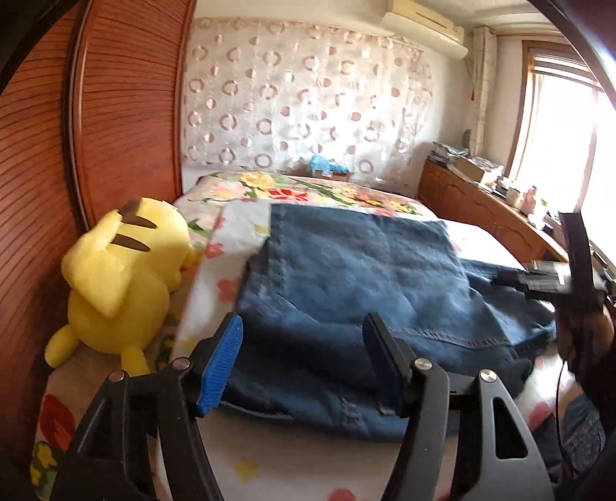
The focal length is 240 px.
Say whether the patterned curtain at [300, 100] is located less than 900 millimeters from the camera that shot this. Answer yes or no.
No
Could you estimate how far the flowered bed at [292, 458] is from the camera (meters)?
0.118 meters
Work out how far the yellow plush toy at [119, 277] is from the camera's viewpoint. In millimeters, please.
311 millimeters
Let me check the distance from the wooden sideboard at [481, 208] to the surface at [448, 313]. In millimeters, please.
1660 millimeters
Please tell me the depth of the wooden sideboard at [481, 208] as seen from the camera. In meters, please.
1.323 meters
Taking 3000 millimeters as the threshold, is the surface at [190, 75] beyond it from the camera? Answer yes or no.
No
